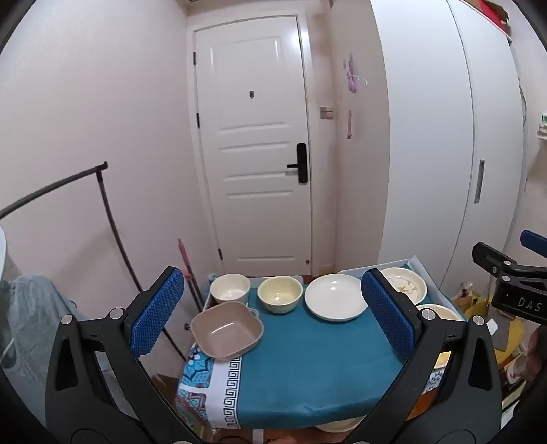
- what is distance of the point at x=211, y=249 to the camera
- roughly 177.7 centimetres
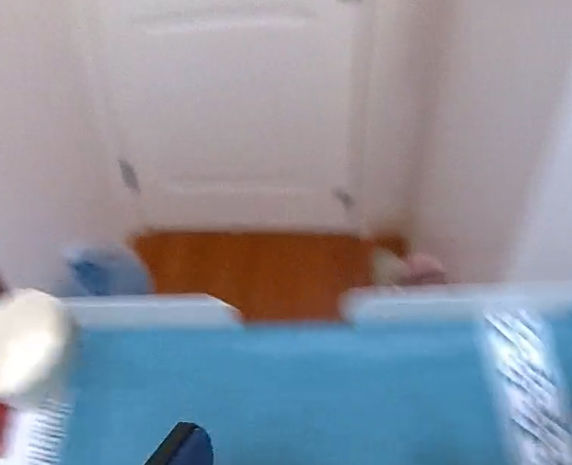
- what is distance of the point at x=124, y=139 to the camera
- roughly 151.4 centimetres
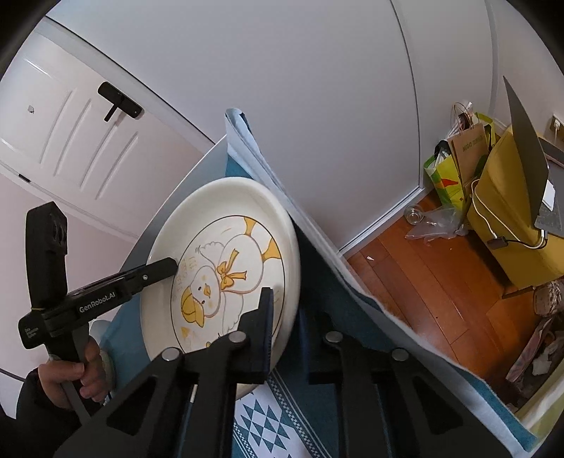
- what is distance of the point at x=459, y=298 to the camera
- roughly 59.2 centimetres
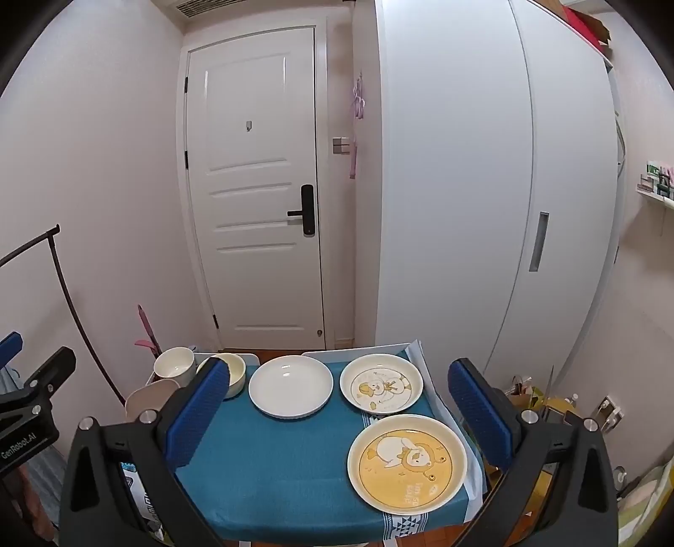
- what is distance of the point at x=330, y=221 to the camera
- roughly 145.0 centimetres
